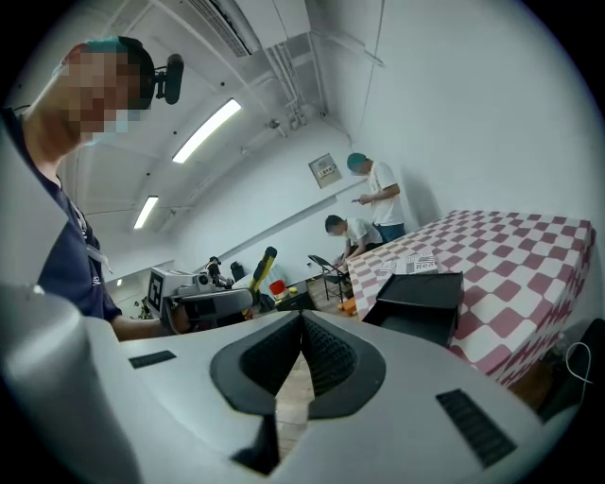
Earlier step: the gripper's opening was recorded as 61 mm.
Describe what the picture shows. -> A fisheye view over a gripper's dark jaws shows a white room with a person wearing a head-mounted device on the left, two more people in the background, and a black open container on a checkered surface to the right.
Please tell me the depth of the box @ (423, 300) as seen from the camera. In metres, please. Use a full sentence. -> The box @ (423, 300) has a depth from the camera of 0.30 m.
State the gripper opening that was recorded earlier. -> The recorded gripper opening was 61 mm.
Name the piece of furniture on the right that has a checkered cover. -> A table
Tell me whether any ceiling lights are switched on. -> Yes, there are lit ceiling lights.
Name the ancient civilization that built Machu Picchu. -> The Inca
